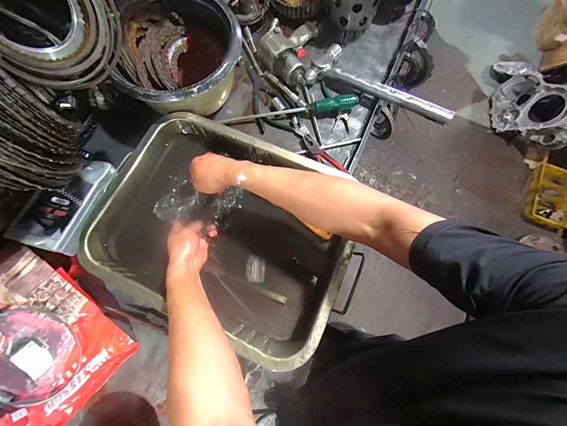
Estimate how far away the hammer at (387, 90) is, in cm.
65.2
